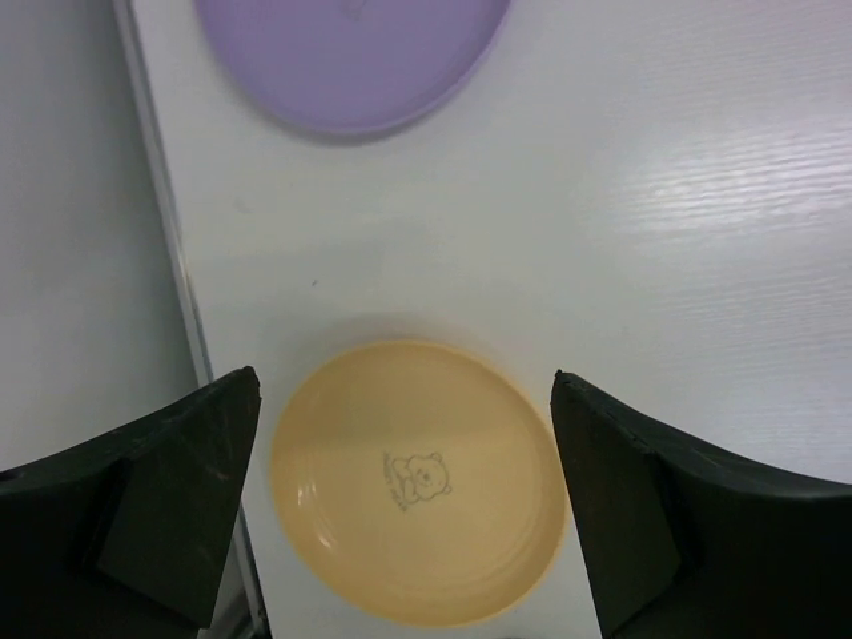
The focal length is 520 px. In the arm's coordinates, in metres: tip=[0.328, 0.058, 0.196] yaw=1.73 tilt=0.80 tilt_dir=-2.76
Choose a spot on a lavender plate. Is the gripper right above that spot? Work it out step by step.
Lavender plate: pixel (348, 67)
Going straight down, the gripper lands at: (486, 320)
Gap right in the image ≈ -0.081 m
Gap up in the image ≈ 0.156 m
Image right, in the arm's axes = (cos(yaw), sin(yaw)) = (cos(1.73), sin(1.73)) = (-0.159, 0.987)
Image up, in the arm's axes = (-sin(yaw), cos(yaw)) = (-0.987, -0.159)
Move = gap right × image right + gap up × image up = -0.081 × (-0.159, 0.987) + 0.156 × (-0.987, -0.159) = (-0.141, -0.105) m
Target = tip + move = (0.328, 0.058) + (-0.141, -0.105) = (0.187, -0.047) m
Length of the move = √((-0.141)² + (-0.105)²) = 0.176 m
Lined up (within 0.02 m)? 0.176 ≥ 0.02, so no
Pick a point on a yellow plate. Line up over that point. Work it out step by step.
Yellow plate: pixel (421, 495)
Going straight down, the gripper lands at: (486, 320)
Gap right in the image ≈ -0.046 m
Gap up in the image ≈ -0.120 m
Image right, in the arm's axes = (cos(yaw), sin(yaw)) = (cos(1.73), sin(1.73)) = (-0.159, 0.987)
Image up, in the arm's axes = (-sin(yaw), cos(yaw)) = (-0.987, -0.159)
Move = gap right × image right + gap up × image up = -0.046 × (-0.159, 0.987) + (-0.120) × (-0.987, -0.159) = (0.126, -0.026) m
Target = tip + move = (0.328, 0.058) + (0.126, -0.026) = (0.454, 0.032) m
Length of the move = √(0.126² + (-0.026)²) = 0.129 m
Lined up already (within 0.02 m)? 0.129 ≥ 0.02, so no
